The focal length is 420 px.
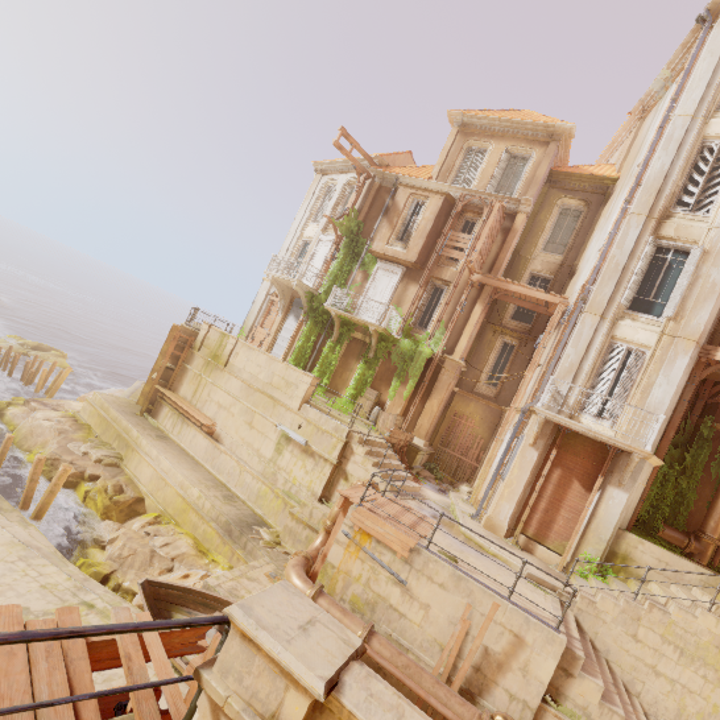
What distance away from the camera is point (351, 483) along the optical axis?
45.1 feet

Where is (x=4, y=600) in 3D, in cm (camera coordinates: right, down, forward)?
(-845, 572, 961)

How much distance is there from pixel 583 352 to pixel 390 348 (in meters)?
9.07

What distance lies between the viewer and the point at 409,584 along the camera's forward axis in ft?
33.0

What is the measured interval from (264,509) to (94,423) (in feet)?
35.1

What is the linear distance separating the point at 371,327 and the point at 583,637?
555 inches

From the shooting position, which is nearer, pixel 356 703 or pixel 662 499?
pixel 356 703

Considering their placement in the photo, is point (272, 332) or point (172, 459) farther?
point (272, 332)

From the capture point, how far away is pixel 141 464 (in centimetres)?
1752

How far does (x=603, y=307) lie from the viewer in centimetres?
1508

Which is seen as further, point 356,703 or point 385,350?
point 385,350

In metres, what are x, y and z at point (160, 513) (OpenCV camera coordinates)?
(-7.83, 6.02, 16.13)

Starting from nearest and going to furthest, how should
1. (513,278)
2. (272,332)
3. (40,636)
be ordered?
1. (40,636)
2. (513,278)
3. (272,332)

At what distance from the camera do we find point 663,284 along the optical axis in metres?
15.0

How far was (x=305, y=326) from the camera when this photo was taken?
78.0 feet

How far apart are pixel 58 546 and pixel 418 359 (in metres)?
16.4

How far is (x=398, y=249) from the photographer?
73.6 feet

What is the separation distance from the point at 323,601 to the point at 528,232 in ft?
65.1

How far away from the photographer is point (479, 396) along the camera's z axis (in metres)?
21.5

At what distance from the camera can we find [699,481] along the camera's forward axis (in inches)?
575

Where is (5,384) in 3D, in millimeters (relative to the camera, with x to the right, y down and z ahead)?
(-22579, 1558, 25949)

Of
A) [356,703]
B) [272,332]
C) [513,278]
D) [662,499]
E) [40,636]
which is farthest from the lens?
[272,332]

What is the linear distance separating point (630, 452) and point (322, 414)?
33.7ft
